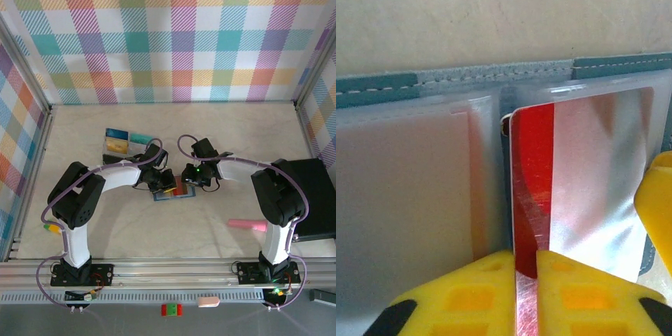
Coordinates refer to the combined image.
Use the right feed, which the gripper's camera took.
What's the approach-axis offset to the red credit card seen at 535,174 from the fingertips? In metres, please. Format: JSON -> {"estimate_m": 0.008}
